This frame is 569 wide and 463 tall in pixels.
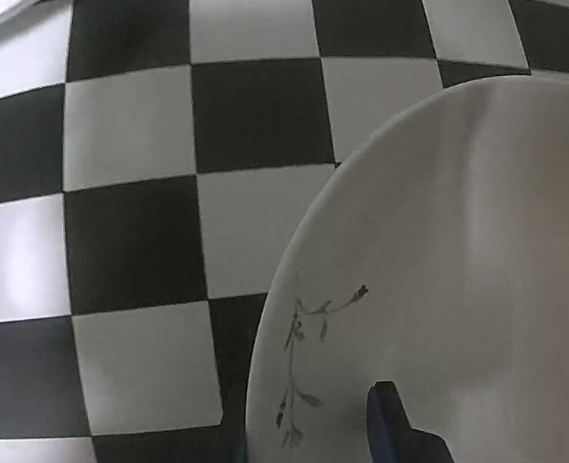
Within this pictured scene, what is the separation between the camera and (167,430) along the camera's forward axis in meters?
0.137

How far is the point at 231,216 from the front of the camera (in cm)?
14.7

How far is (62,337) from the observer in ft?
0.450

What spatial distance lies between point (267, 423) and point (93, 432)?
2.95 inches

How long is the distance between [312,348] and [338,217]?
0.033m

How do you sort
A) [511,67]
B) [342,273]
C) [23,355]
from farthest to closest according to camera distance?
[511,67], [23,355], [342,273]

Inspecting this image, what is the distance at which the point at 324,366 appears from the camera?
0.112 metres

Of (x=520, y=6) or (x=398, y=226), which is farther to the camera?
(x=520, y=6)

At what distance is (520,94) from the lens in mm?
121

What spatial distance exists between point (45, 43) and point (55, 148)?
0.146 feet

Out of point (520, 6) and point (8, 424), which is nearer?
point (8, 424)

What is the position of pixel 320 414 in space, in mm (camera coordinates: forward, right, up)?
(110, 9, -46)

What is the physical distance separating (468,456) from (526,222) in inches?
3.07

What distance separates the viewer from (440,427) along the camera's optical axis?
0.126 m

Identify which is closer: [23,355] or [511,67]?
[23,355]

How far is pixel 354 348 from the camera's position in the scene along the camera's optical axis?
0.390 ft

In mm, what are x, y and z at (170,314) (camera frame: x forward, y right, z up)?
(141, -36, -26)

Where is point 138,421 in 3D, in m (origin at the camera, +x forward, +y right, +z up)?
(0.136, -0.048, -0.061)

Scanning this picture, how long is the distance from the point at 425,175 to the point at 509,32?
3.91 inches

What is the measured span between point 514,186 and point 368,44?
74 mm

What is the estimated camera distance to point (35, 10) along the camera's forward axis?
150 millimetres

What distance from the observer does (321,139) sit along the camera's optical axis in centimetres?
15.3

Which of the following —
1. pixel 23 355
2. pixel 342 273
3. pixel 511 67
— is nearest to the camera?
pixel 342 273
